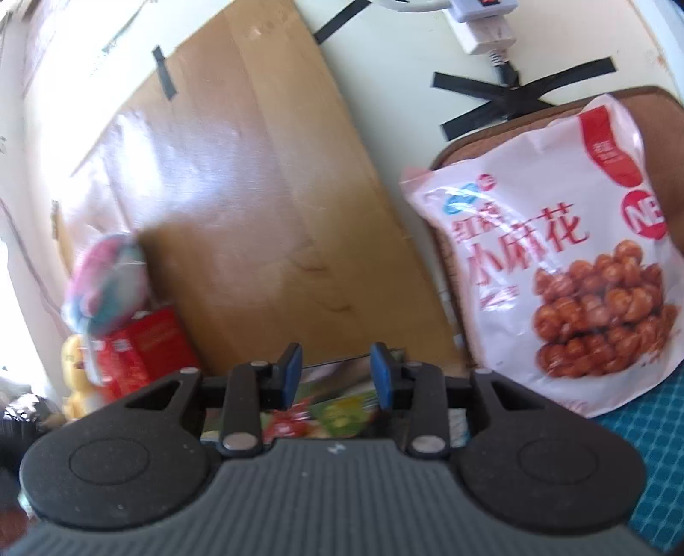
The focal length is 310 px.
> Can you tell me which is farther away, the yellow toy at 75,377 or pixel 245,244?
the yellow toy at 75,377
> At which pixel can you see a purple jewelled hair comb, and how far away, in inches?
I can't see the purple jewelled hair comb here.
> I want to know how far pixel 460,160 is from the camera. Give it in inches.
9.9 inches
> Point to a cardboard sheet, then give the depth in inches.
257,205, 13.2 inches
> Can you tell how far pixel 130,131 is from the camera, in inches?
15.6 inches
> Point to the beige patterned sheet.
I can't answer that: there isn't a beige patterned sheet in the photo.
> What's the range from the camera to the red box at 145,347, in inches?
14.6 inches
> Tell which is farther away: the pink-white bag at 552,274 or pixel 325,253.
pixel 325,253
